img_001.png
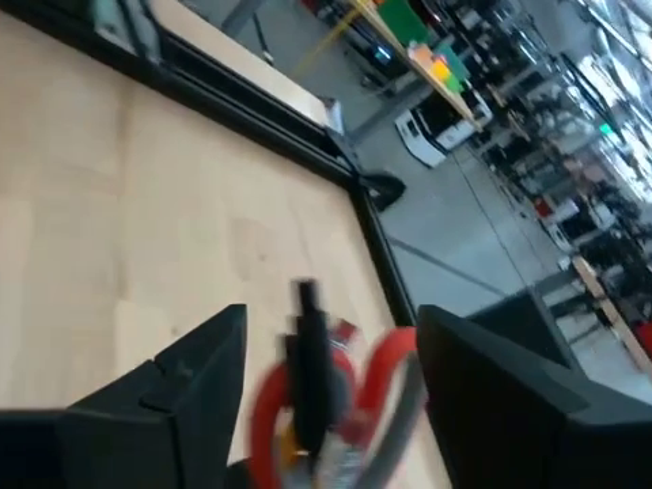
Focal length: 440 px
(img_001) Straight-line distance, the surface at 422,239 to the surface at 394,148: 1027 mm.
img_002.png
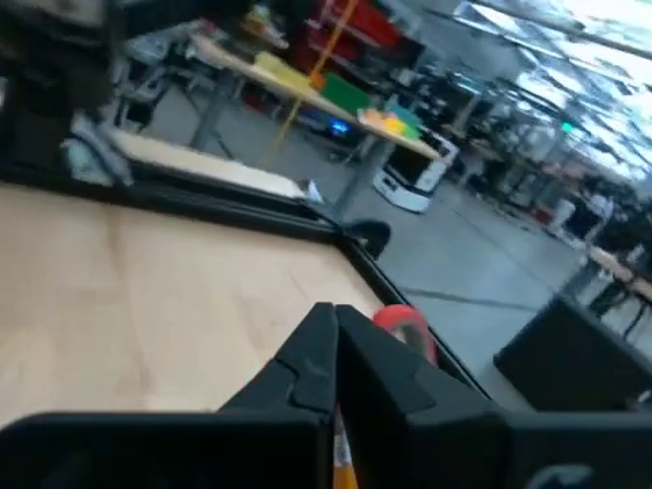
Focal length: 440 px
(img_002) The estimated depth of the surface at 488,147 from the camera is 4240 mm.
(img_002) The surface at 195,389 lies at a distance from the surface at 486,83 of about 4516 mm.
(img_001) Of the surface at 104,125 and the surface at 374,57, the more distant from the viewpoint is the surface at 374,57.
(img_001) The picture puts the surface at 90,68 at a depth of 315 mm.
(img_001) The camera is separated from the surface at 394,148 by 3846 mm.
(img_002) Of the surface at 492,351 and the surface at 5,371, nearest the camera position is the surface at 5,371.
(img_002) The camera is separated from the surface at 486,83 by 4183 mm.
